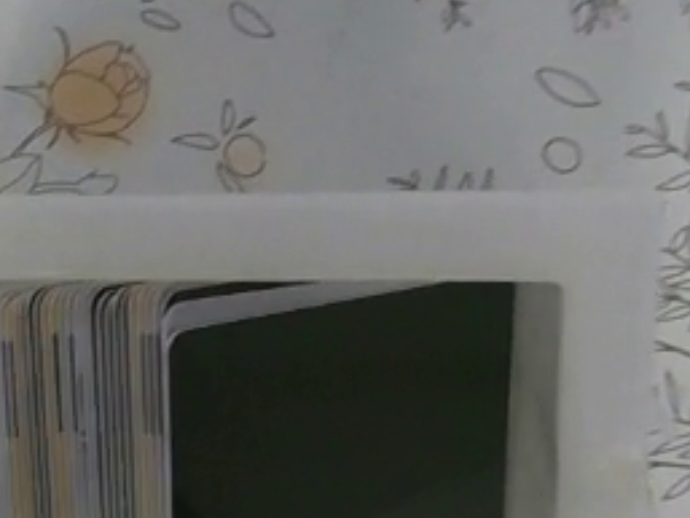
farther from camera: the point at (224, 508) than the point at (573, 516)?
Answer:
No
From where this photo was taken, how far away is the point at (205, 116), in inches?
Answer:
8.4
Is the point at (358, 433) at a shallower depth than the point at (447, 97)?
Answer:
Yes
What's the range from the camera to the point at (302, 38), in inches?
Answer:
8.3
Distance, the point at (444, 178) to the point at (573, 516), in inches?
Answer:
2.6
